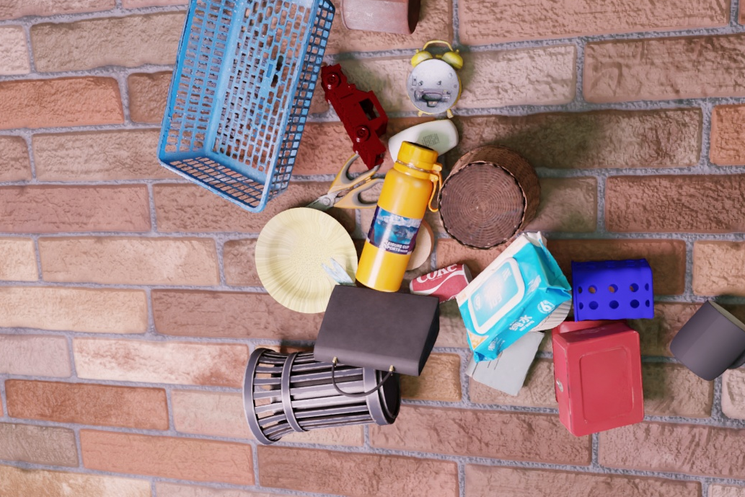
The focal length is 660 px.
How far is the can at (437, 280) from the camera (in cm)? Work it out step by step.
Opposite edges: (411, 293), (470, 270)
Physical size across the line of sight ~ 10.3 cm
Apparent size = sqrt((470 - 411)**2 + (293 - 270)**2) = 63 px
Depth = focal length * physical size / apparent size = 660 * 10.3 / 63 = 107.9 cm
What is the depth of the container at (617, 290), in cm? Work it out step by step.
Opposite edges: (572, 290), (653, 290)
Physical size across the line of sight ~ 12.4 cm
Apparent size = 653 - 572 = 81 px
Depth = focal length * physical size / apparent size = 660 * 12.4 / 81 = 101.0 cm
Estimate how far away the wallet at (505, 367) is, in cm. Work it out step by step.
Opposite edges: (537, 331), (510, 395)
Physical size across the line of sight ~ 11.5 cm
Apparent size = sqrt((537 - 510)**2 + (395 - 331)**2) = 69 px
Depth = focal length * physical size / apparent size = 660 * 11.5 / 69 = 110.0 cm
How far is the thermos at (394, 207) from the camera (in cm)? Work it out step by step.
Opposite edges: (426, 146), (379, 291)
Physical size across the line of sight ~ 24.1 cm
Apparent size = sqrt((426 - 379)**2 + (291 - 146)**2) = 152 px
Depth = focal length * physical size / apparent size = 660 * 24.1 / 152 = 104.6 cm
